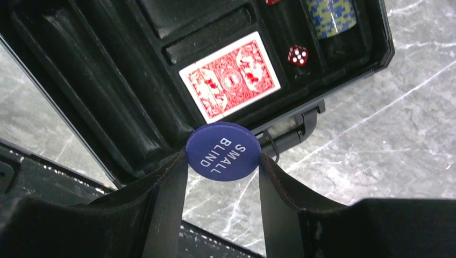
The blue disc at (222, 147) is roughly 1.8 in across.
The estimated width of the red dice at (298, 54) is 0.8 in.
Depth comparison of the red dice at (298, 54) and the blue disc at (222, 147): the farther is the red dice.
